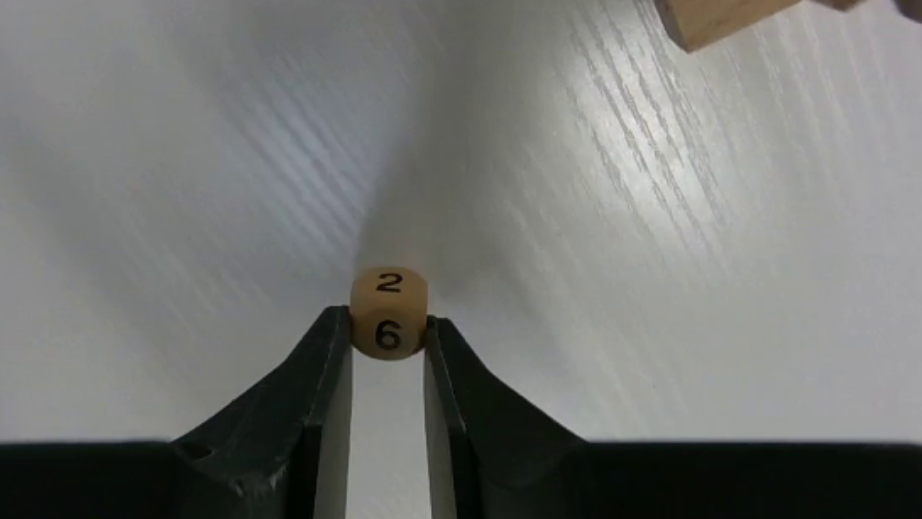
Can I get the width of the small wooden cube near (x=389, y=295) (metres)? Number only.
0.015

